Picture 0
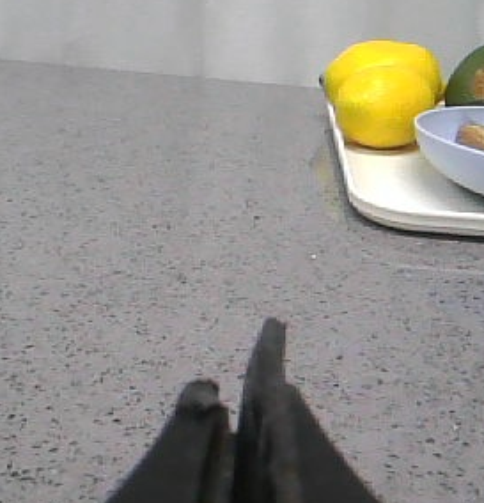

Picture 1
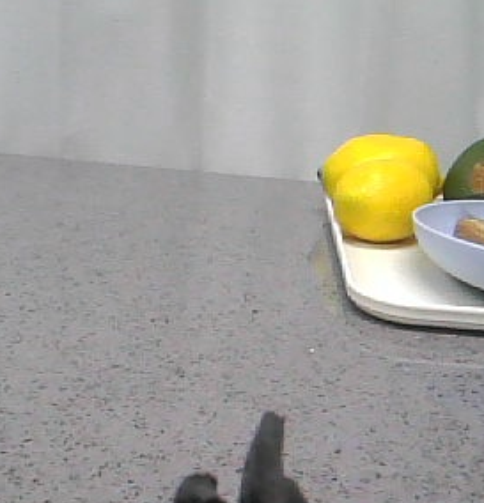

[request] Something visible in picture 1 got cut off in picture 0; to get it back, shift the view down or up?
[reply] up
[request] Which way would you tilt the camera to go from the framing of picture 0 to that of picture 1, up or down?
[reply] up
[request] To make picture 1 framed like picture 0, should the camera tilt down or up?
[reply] down
